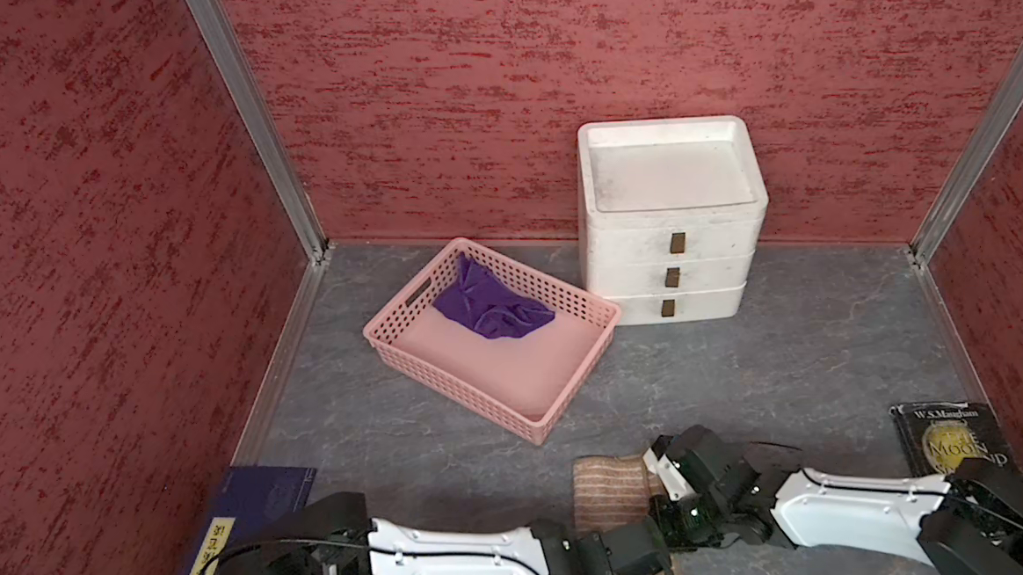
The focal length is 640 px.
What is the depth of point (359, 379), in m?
1.041
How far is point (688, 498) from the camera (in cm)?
78.6
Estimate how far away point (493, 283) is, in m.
1.135
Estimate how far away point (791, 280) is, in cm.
118.8
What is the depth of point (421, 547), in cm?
49.3
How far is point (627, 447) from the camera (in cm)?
96.8
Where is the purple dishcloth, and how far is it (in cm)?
(480, 302), 110.0 cm
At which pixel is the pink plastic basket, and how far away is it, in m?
(526, 383), 1.039 m
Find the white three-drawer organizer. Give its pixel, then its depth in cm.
(666, 251), 97.7 cm
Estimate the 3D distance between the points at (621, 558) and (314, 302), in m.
0.798
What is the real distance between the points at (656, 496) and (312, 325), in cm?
68.8
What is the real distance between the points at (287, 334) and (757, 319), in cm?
84.8
